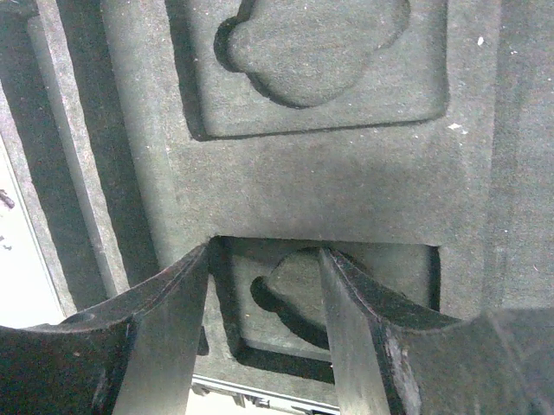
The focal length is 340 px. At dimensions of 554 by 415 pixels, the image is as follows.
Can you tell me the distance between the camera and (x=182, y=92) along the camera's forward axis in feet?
0.538

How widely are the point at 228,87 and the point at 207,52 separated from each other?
0.069 ft

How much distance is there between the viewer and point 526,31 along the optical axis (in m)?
0.117

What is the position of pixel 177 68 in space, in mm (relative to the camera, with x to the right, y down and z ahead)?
(-49, -68, 161)

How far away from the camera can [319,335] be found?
0.506 feet

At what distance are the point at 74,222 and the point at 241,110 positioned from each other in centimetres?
16.0

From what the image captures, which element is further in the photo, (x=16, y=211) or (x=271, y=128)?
(x=16, y=211)

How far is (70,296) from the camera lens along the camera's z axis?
24.6 centimetres

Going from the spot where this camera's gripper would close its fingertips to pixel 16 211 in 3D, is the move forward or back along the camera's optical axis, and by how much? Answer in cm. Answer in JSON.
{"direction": "forward", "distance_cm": 11.6}

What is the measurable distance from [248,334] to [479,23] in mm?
158

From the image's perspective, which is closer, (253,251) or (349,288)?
(349,288)

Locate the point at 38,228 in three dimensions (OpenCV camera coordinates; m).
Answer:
(-0.172, 0.013, 0.239)

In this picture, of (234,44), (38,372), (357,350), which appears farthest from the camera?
(234,44)

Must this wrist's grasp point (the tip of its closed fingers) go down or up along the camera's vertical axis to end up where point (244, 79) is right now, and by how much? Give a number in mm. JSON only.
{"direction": "up", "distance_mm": 83}

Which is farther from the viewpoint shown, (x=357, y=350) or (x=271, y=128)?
(x=271, y=128)

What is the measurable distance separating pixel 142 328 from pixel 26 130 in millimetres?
219

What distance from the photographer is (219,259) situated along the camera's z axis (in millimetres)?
157

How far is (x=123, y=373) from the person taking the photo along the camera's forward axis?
2.44 inches

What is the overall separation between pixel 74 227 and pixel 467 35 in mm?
259

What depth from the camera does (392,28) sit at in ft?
0.453

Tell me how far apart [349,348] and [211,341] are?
0.338ft

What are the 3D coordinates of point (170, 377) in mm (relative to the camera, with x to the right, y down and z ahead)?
(-29, 44, 89)

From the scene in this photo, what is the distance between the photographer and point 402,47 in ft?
0.455

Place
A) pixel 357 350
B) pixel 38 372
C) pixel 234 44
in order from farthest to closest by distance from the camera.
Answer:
pixel 234 44
pixel 357 350
pixel 38 372

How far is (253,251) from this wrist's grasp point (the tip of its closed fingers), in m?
0.006

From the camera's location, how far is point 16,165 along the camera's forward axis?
238mm

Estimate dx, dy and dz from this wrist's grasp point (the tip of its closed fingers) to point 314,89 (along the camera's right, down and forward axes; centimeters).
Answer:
(2.2, -7.6, 0.9)
